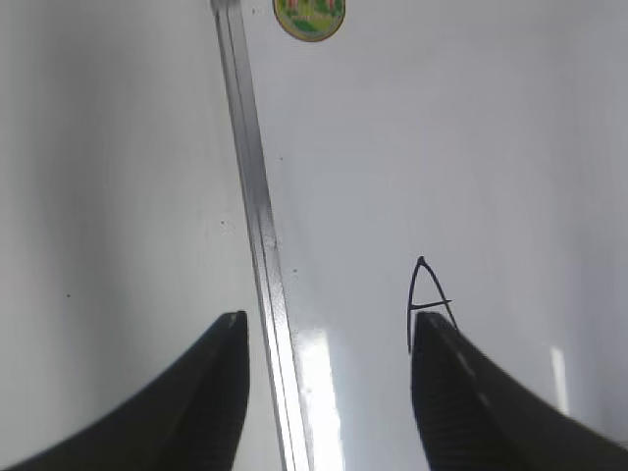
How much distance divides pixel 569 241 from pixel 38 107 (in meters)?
0.433

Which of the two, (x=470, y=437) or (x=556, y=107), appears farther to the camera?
(x=556, y=107)

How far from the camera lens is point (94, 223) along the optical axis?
0.354 metres

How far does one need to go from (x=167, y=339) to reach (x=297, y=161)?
0.546ft

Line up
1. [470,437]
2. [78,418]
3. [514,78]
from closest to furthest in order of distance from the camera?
[470,437] < [78,418] < [514,78]

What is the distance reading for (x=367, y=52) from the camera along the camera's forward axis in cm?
38.9

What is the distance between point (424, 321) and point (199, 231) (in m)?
0.281

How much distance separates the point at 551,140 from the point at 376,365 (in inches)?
9.52

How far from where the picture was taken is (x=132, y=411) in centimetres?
7.6

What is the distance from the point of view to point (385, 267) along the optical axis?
38.7 centimetres

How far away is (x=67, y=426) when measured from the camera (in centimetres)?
34.7

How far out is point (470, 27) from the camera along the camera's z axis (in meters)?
0.406

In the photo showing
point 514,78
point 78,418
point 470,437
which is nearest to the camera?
point 470,437

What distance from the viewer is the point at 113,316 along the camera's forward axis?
0.355 meters

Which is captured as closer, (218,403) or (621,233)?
(218,403)

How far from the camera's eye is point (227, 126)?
14.67 inches

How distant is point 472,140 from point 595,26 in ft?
0.512

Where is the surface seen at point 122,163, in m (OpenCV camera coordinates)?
(-0.142, -0.041, 0.358)

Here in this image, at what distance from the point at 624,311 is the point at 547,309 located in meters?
0.075

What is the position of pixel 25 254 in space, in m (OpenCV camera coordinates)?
(-0.205, 0.025, 0.345)

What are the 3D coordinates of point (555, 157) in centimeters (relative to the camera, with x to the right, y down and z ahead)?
(20.7, -5.3, 41.7)

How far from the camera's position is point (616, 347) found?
0.422 m
